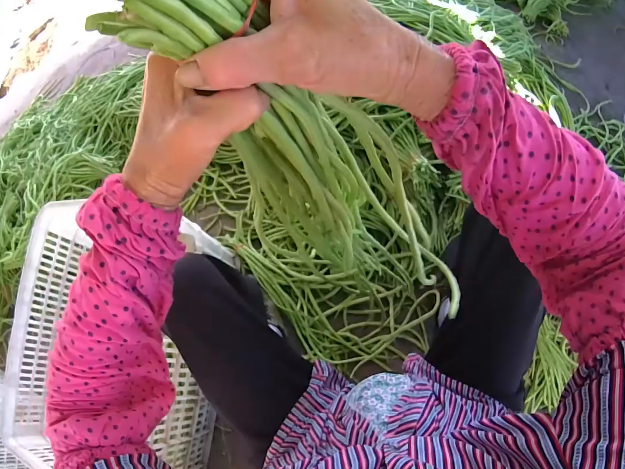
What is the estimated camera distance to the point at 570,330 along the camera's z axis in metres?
0.20

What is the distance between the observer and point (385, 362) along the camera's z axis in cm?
76.2

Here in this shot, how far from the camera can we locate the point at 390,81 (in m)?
0.15

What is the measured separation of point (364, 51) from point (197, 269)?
320 millimetres

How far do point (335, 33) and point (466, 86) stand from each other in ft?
0.21

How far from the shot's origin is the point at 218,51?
0.450ft

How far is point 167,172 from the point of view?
176mm

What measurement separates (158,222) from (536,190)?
0.743 feet

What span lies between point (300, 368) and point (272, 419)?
3.17 inches

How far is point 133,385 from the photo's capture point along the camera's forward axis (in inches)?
9.92

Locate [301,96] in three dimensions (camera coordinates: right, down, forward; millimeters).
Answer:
(-4, -79, 195)

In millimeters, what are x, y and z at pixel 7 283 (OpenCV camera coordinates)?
(-1027, 151, 887)

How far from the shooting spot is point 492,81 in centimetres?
14.3

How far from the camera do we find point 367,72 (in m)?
0.15

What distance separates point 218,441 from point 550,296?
0.76m

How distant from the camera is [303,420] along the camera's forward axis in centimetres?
43.0

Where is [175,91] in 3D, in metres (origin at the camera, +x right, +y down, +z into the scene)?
(-0.066, -0.075, 0.163)
